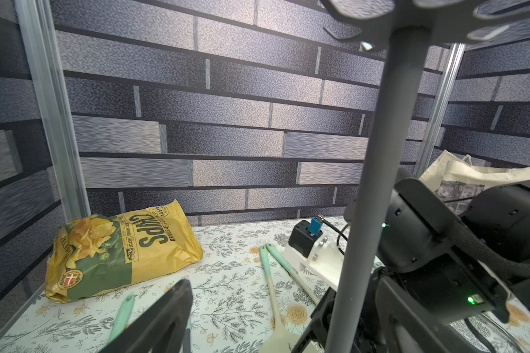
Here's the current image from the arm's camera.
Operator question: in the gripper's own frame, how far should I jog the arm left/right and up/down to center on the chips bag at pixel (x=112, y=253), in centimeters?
31.9 to the left, then 20.3 down

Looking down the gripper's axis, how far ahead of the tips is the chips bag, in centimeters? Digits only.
20.9

